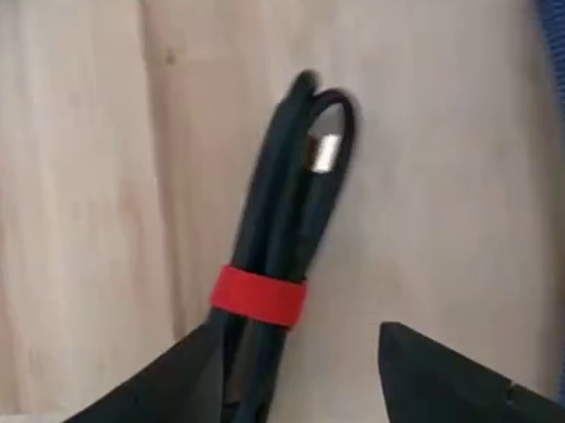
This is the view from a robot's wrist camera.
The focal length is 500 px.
[request] How far ahead of your fingertips is the metal plug, counting only the way the gripper faces? In mm, please. Reply in plain English.
[reply] In the pointing direction, the distance still to close between the jaws and the metal plug is 71 mm.
[request] Right or left: which way to slide the gripper toward the metal plug? Reply in plain English.
[reply] The lateral correction needed for the metal plug is to the right.
[request] Gripper vs the metal plug in the camera picture: move up or move down to point straight at it? Reply in plain English.
[reply] In the wrist camera image, pointing straight at the metal plug requires the gripper to move up.
